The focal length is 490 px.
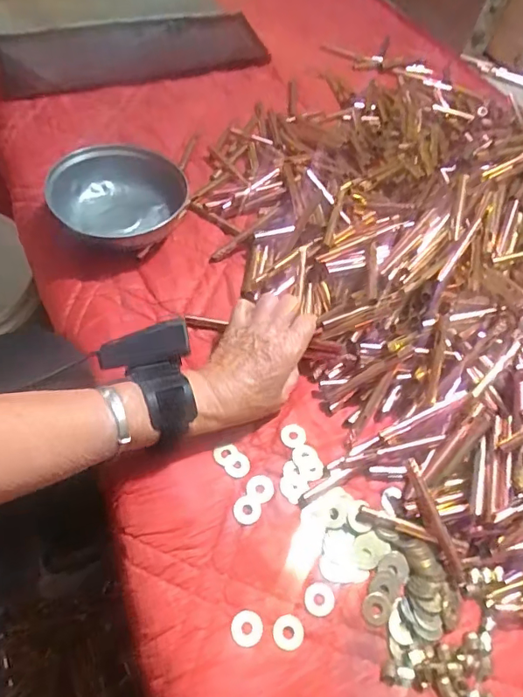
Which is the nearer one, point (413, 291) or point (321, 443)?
point (321, 443)

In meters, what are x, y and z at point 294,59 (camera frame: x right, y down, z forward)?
(0.069, -0.606, 1.028)

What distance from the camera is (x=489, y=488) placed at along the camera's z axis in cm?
40.1

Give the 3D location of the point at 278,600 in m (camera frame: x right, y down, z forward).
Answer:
(0.013, 0.188, 0.365)

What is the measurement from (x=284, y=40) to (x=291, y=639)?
1050mm

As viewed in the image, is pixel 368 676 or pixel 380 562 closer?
pixel 368 676

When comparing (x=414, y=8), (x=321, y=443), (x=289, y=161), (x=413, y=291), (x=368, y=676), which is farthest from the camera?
(x=414, y=8)

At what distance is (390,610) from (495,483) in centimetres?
13.3

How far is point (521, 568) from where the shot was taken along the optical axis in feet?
1.280

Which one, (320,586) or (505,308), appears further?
(505,308)

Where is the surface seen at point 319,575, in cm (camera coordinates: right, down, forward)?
(4.5, 17.5, 37.8)

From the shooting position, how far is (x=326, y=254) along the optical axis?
52.4 centimetres

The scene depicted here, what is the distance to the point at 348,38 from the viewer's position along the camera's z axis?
101.6 centimetres

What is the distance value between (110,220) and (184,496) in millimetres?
323

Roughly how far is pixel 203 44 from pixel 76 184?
33.7 cm

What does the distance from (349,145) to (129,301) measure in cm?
38.2

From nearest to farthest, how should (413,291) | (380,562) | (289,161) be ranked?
(380,562), (413,291), (289,161)

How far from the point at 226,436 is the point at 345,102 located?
1.923ft

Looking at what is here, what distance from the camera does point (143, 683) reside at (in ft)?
1.130

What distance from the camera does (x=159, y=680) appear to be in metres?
0.340

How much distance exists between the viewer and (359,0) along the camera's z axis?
0.964 m

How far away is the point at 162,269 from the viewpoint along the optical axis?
525mm

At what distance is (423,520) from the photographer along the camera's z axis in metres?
0.398
